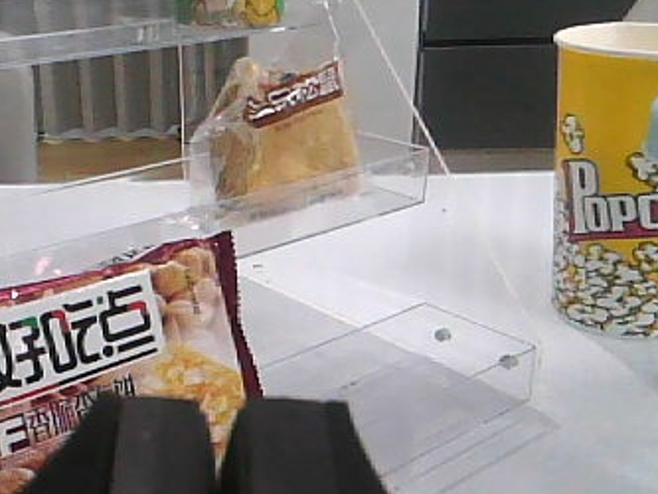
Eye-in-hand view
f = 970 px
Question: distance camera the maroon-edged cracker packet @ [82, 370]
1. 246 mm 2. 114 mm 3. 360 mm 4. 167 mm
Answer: 3. 360 mm

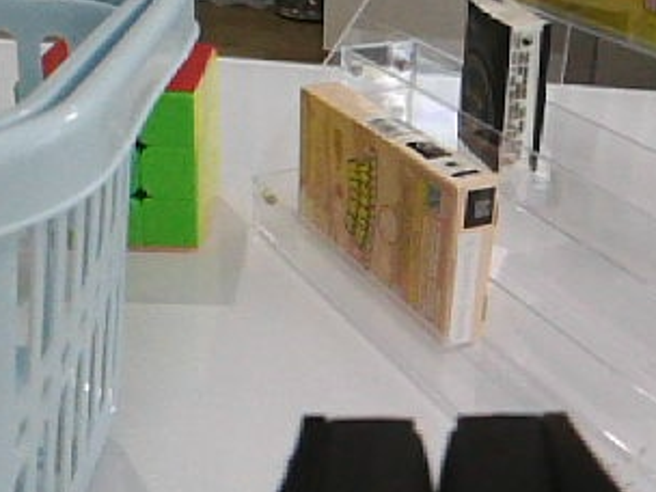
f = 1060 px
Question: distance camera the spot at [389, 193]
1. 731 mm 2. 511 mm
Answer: 2. 511 mm

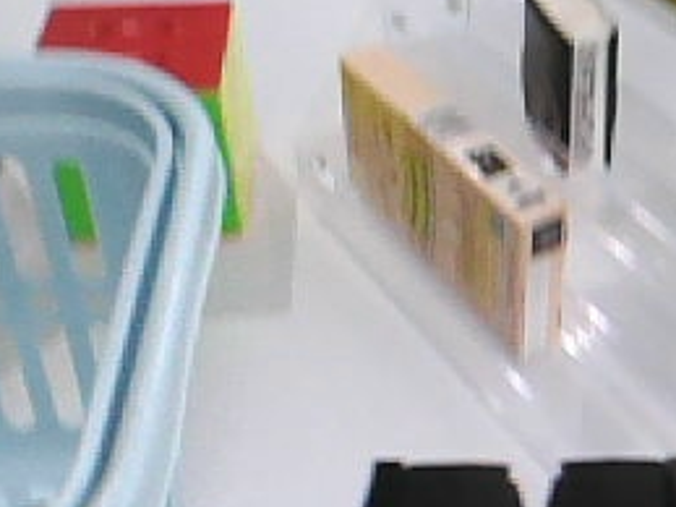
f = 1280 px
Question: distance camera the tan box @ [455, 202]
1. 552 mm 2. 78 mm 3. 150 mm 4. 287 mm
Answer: 1. 552 mm

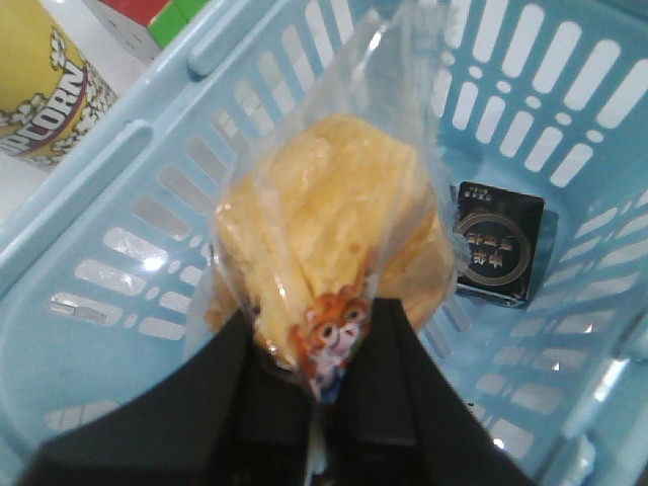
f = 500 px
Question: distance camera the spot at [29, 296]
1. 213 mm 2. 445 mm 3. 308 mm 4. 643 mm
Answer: 1. 213 mm

